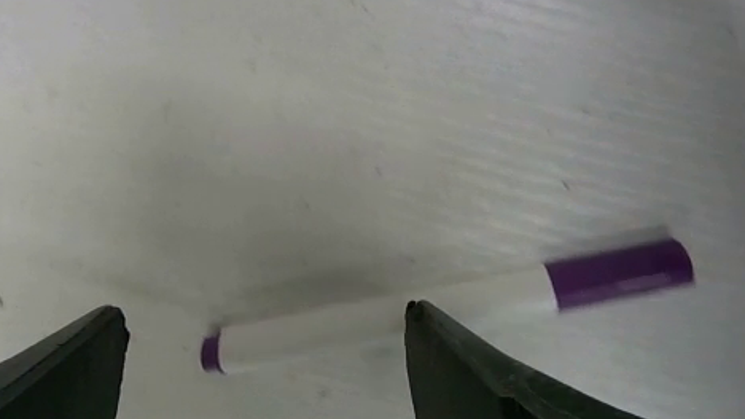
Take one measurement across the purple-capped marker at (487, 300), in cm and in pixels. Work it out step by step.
Physical size ≈ 12.5 cm
Edges: (201, 358), (690, 260)
Apparent size = sqrt((690 - 201)^2 + (358 - 260)^2) = 499 px
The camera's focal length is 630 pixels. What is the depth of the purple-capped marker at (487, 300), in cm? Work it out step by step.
Depth = focal length * physical size / apparent size = 630 * 12.5 / 499 = 15.8 cm
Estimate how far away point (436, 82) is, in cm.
14.9
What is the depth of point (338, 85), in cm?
15.4
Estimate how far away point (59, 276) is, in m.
0.183
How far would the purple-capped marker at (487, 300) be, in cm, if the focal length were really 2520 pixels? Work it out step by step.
Depth = focal length * physical size / apparent size = 2520 * 12.5 / 499 = 63.1 cm
